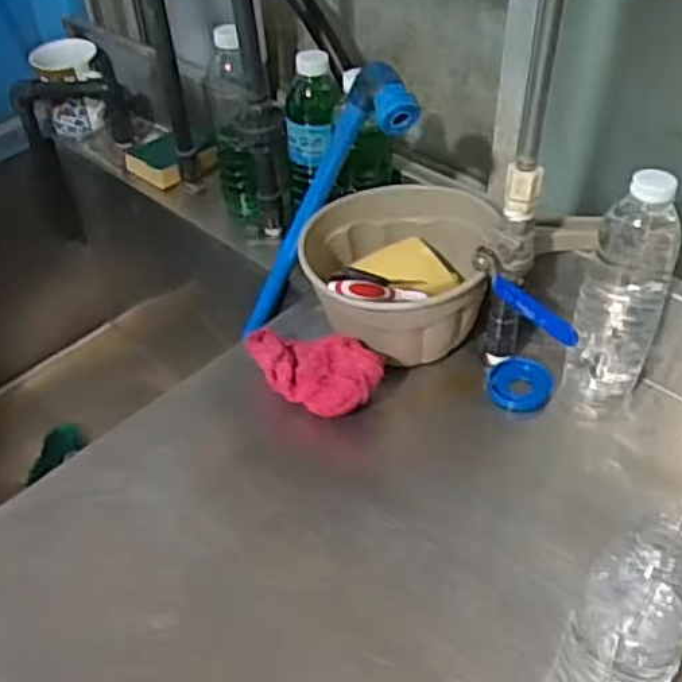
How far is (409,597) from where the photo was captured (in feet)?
1.945

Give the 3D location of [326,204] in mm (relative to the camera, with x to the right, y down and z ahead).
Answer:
(-14, -130, 758)

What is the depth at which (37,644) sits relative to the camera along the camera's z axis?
56.7 centimetres

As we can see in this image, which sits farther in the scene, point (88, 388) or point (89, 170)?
point (88, 388)

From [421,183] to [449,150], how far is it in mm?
157

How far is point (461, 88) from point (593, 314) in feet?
1.144

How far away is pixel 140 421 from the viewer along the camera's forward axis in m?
0.705

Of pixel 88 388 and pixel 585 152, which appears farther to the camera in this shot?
pixel 88 388

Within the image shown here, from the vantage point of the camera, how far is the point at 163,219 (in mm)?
1047

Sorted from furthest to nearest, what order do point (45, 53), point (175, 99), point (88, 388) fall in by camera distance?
point (88, 388)
point (45, 53)
point (175, 99)

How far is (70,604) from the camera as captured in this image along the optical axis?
1.944 ft

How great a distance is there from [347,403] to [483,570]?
0.576ft

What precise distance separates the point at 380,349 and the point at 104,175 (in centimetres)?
52.3

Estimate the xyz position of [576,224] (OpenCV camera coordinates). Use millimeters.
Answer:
(206, -102, 705)

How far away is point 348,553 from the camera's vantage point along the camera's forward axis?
61.4 centimetres

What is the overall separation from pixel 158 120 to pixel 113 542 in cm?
67.6

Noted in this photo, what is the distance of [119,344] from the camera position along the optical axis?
128.6 cm

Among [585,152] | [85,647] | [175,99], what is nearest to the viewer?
[85,647]

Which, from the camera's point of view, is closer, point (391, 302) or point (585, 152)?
point (391, 302)

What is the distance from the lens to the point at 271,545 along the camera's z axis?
619mm

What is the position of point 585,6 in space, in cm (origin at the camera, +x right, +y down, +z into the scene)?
(20.9, -28.7, 69.4)

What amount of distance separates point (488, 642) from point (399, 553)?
0.306 feet

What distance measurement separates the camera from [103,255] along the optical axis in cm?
118.3
